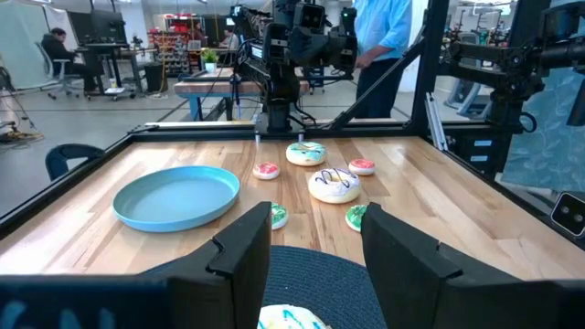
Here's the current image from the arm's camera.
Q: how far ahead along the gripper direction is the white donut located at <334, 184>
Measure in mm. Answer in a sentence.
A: I'd say 330 mm.
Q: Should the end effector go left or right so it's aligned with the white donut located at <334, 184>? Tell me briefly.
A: From what I can see, right.
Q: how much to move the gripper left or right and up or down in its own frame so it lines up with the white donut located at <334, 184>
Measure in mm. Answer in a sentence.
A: It's 51 mm right and 128 mm down in the gripper's frame.
